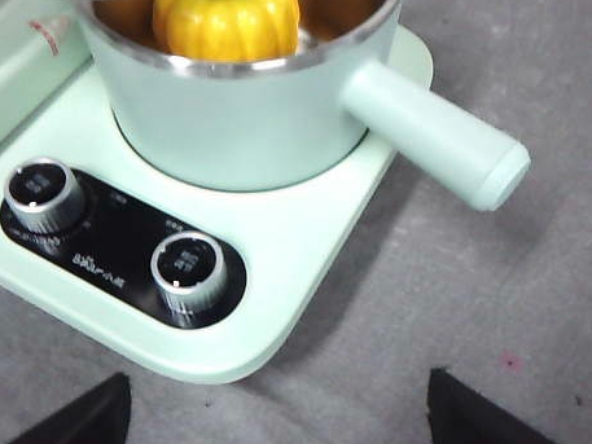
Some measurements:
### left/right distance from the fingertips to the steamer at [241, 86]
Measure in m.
left by 0.015

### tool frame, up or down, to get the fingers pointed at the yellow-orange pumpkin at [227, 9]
up

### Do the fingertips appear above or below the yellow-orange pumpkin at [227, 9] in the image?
below

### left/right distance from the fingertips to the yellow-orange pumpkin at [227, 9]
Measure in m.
left by 0.026

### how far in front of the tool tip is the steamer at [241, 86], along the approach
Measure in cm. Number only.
14.4

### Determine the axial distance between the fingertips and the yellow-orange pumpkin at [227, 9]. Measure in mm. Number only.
223

